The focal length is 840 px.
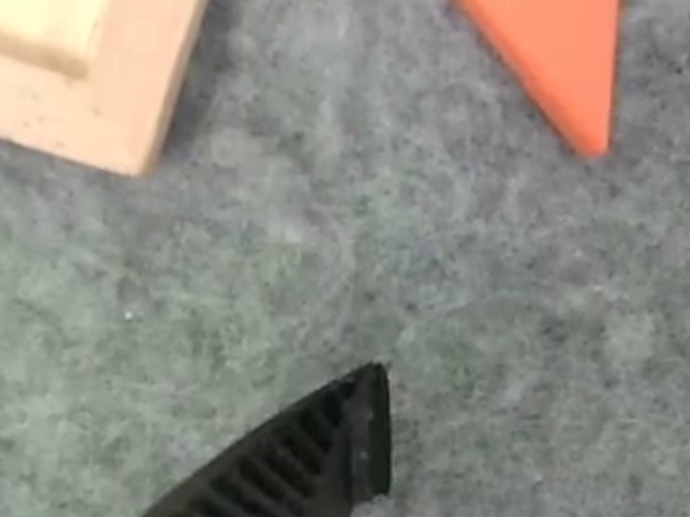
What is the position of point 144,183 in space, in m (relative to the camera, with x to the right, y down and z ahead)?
(-0.028, -0.011, 0.122)

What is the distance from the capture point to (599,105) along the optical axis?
11.8 cm

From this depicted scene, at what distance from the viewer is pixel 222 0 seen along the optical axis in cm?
11.9

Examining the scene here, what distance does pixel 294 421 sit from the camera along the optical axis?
10.8cm

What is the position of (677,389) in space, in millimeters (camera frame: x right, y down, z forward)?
(56, 22, 136)

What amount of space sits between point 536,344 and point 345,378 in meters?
0.034

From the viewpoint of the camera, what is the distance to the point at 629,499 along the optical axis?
137mm

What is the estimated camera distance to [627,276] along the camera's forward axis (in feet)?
0.432

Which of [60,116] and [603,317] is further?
[603,317]

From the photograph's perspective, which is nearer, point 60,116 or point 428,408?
point 60,116

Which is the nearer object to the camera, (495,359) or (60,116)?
(60,116)

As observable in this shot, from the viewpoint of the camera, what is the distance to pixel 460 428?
13.1 centimetres

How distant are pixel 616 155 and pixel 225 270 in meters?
0.063

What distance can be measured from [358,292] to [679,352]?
0.055 metres

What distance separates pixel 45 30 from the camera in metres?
0.116

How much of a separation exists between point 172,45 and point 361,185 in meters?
0.032

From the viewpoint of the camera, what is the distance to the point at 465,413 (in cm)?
13.1

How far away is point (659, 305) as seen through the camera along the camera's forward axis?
0.437ft

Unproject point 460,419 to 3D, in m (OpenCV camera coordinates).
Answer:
(0.018, 0.025, 0.131)

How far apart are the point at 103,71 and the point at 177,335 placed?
38 millimetres

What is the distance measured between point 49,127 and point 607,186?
80 mm
